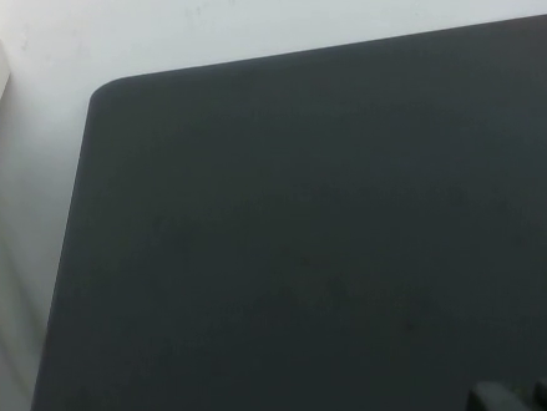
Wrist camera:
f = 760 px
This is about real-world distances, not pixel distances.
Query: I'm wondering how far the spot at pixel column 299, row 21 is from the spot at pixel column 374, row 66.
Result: 85mm
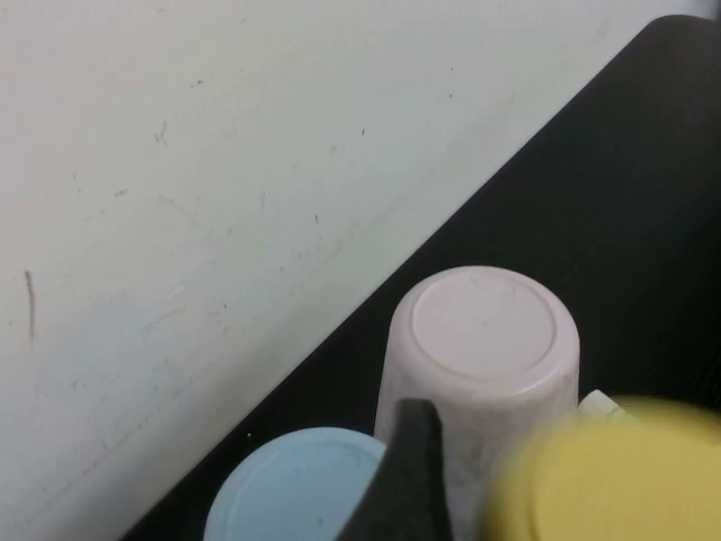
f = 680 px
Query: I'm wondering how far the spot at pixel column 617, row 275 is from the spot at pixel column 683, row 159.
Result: 169mm
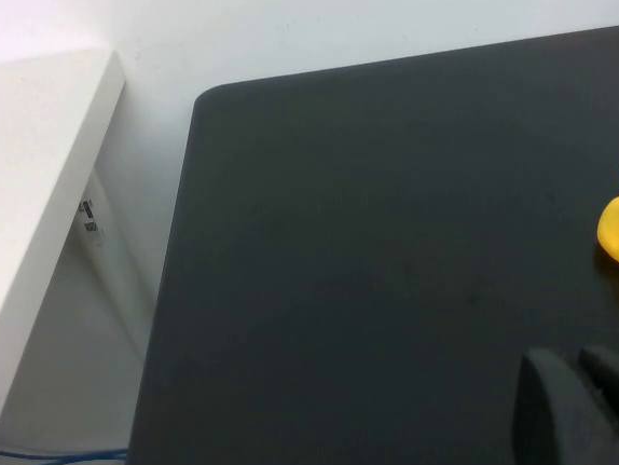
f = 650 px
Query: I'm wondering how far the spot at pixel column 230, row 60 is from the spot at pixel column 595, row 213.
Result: 416mm
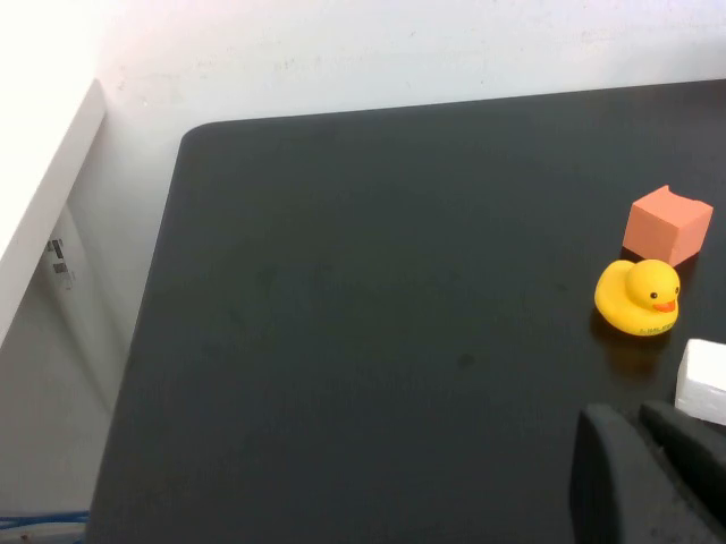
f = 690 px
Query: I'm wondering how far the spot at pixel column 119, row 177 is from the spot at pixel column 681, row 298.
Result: 571mm
